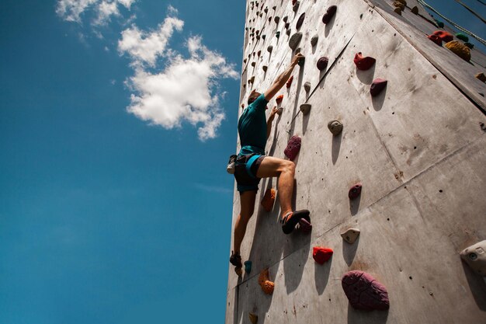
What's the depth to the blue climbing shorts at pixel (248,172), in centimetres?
Along the camera's viewing axis, the blue climbing shorts at pixel (248,172) is 252.3 centimetres out.
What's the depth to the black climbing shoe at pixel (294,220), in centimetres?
Along the camera's viewing axis, the black climbing shoe at pixel (294,220) is 201.2 centimetres out.
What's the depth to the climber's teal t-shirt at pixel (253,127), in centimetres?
Along the camera's viewing axis, the climber's teal t-shirt at pixel (253,127) is 276.3 centimetres out.
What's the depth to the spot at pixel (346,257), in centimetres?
Along the camera's viewing axis, the spot at pixel (346,257) is 169.1 centimetres out.
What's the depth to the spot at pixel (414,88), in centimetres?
Along the camera's viewing axis, the spot at pixel (414,88) is 157.2 centimetres out.
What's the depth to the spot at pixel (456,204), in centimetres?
Along the camera's viewing axis, the spot at pixel (456,204) is 132.1 centimetres out.
